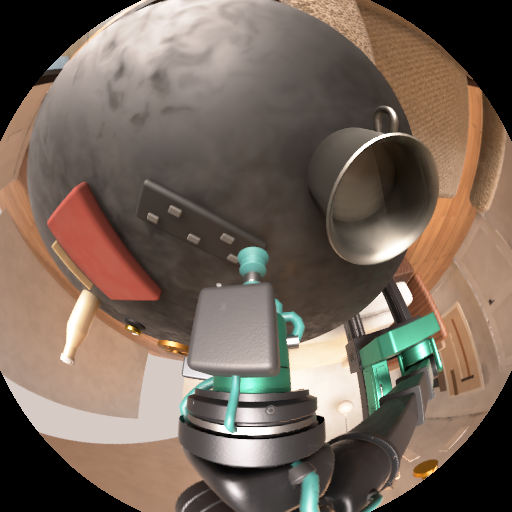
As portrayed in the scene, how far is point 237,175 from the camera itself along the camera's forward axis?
0.450 feet

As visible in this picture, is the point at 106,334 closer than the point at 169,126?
No

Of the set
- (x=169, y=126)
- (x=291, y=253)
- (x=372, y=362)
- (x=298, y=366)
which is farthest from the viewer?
(x=298, y=366)

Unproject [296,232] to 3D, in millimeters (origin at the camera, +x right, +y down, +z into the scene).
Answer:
(45, -26, 182)

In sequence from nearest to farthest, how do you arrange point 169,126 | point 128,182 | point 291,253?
point 169,126 < point 128,182 < point 291,253

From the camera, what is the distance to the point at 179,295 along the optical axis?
0.28m

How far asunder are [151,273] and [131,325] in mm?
328

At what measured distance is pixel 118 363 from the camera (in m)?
3.19

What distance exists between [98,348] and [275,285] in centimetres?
563.7

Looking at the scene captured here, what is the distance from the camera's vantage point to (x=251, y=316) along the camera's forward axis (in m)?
0.06

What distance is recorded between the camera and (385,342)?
0.42m

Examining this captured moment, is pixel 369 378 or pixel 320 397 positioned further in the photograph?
pixel 320 397

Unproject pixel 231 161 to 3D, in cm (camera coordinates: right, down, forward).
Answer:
(-2.1, -8.1, 12.8)

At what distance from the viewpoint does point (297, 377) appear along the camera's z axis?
11.603 feet

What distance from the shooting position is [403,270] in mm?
1234

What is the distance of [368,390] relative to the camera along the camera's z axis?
1.468 feet

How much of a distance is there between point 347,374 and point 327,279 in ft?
16.05

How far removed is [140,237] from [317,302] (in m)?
0.31

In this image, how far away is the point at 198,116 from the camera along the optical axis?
9.7cm

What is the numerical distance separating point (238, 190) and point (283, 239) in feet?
0.25

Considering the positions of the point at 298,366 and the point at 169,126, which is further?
the point at 298,366

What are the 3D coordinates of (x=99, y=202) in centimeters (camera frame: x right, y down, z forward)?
(-19.7, -6.7, 14.0)

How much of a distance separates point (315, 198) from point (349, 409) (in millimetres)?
4095
